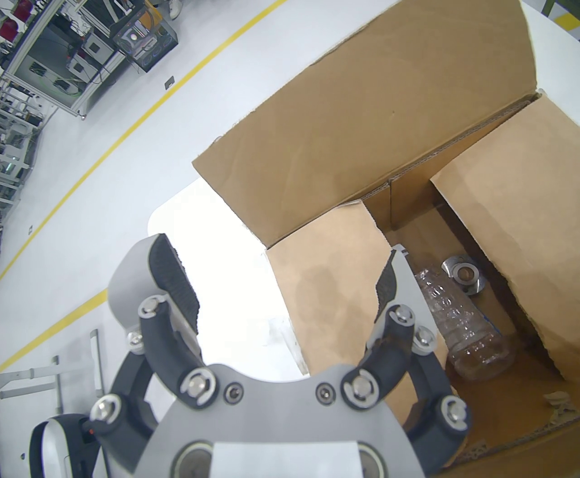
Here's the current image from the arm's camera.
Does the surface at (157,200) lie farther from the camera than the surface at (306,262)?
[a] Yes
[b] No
[a] Yes
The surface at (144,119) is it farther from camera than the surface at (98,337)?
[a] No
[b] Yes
[b] Yes
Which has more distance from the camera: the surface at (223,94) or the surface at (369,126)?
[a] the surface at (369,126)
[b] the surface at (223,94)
[b] the surface at (223,94)
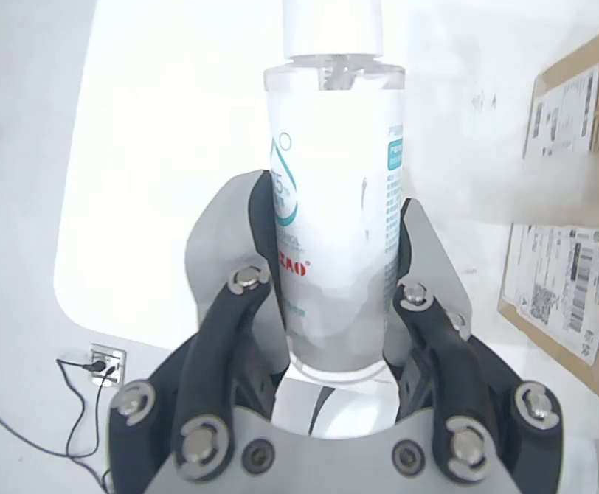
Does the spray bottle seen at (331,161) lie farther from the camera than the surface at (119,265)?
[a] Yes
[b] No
[b] No
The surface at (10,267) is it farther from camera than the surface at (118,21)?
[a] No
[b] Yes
[b] Yes
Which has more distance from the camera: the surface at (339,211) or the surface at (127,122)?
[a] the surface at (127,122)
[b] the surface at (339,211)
[a] the surface at (127,122)
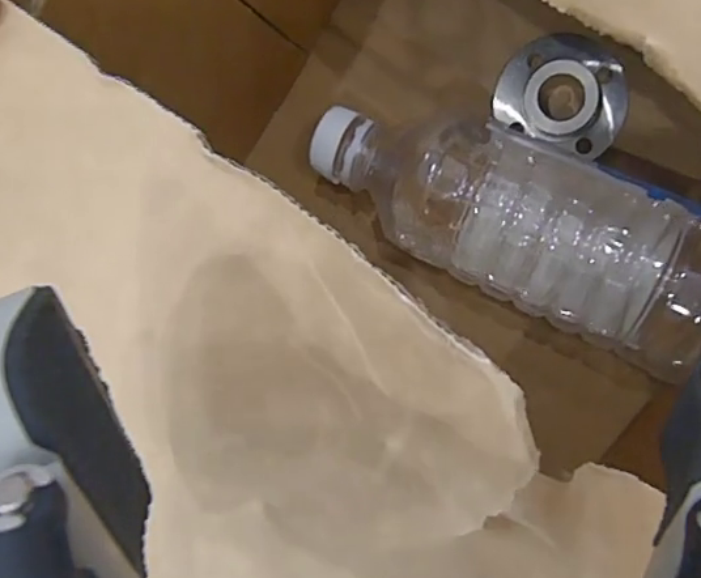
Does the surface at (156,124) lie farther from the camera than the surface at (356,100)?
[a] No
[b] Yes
[a] No
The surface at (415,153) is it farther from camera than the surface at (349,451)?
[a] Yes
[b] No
[a] Yes
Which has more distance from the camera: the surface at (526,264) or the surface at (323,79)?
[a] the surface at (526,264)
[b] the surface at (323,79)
[b] the surface at (323,79)
